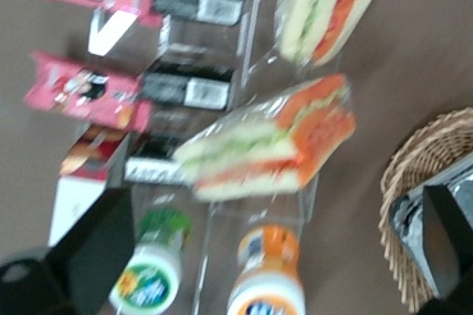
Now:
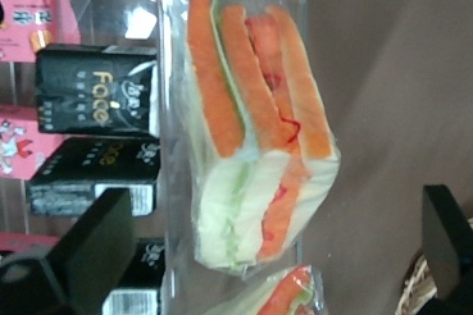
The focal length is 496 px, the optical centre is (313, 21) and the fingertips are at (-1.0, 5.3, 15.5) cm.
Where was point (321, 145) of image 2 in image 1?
out of view
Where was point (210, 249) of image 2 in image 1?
[294, 21]
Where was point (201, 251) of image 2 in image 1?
[287, 25]
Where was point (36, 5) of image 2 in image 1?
out of view
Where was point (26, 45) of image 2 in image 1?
out of view
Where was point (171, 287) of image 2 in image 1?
[240, 82]
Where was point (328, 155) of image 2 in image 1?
out of view
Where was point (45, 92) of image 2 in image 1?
out of view
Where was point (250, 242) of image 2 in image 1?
[320, 23]
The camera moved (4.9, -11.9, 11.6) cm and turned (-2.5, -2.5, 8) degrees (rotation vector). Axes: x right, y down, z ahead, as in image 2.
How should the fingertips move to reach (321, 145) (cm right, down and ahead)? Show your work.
Match in image 1: out of view, so can't triangulate
Estimated depth ~ 16.5 cm
Right of the camera = (x - centre x) * depth / focal length = (321 - 313) * 16.5 / 496 = 0.3 cm
Down from the camera = (y - centre y) * depth / focal length = (145 - 21) * 16.5 / 496 = 4.1 cm
From the fingertips = (right, down, depth) - fingertips = (0.3, 4.1, 16.5) - (-1.0, 5.3, 15.5) = (1.3, -1.2, 1.0) cm
Between the fingers? maybe
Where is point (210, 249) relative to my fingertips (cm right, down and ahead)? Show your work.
Match in image 1: (294, 21)
Lens distortion: small
Corrected for the turn = (294, 21) rotated by (2.5, 2.5, -8) degrees = (314, 1)
Parallax in y = 1 - 249 = -248 px
Pixels from centre = 1 - 21 = -20 px
Depth = (focal length * move down - pixels from centre * move ahead) / parallax = (496 * (-11.9) - (-20) * 11.6) / (-248) = (-5902.4 - (-232)) / (-248) = -5670.4 / (-248) = 22.9 cm
Right of the camera = (x - centre x) * depth / focal length = (210 - 313) * 22.9 / 496 = -4.8 cm
Down from the camera = (y - centre y) * depth / focal length = (249 - 21) * 22.9 / 496 = 10.5 cm
From the fingertips = (right, down, depth) - fingertips = (-4.8, 10.5, 22.9) - (-1.0, 5.3, 15.5) = (-3.8, 5.2, 7.4) cm
Between the fingers? no
